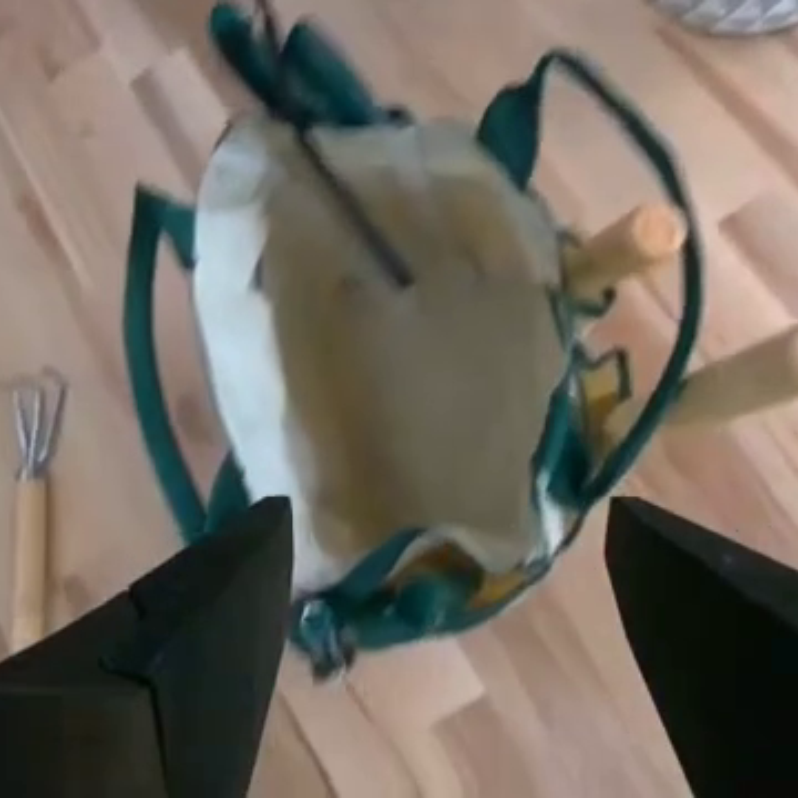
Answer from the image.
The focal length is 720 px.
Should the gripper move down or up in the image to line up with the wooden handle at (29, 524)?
down
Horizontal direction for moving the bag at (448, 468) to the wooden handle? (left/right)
left
